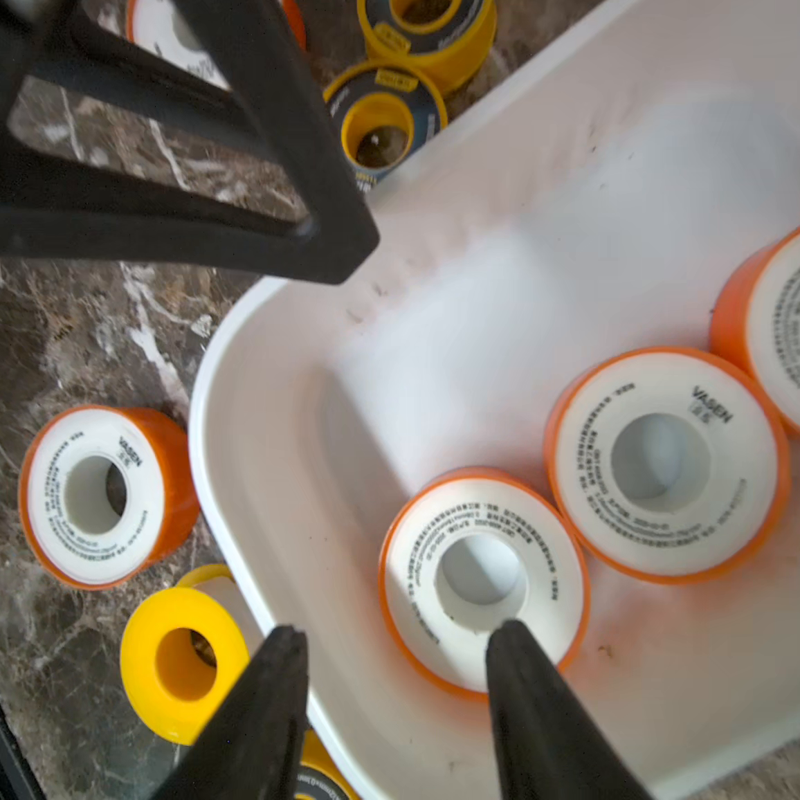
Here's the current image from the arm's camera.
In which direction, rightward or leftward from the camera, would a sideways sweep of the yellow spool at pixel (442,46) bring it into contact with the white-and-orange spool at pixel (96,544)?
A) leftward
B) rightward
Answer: A) leftward
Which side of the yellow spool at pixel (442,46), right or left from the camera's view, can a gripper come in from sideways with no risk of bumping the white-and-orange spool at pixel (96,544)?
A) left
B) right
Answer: B) right
